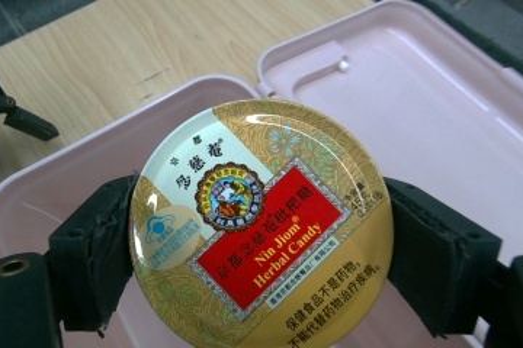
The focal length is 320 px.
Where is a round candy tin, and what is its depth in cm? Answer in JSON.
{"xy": [262, 228], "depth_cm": 7.6}
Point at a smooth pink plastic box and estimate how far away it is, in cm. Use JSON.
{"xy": [435, 106], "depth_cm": 22.3}
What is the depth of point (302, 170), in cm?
7.8
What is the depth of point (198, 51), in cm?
35.9
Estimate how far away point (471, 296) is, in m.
0.06
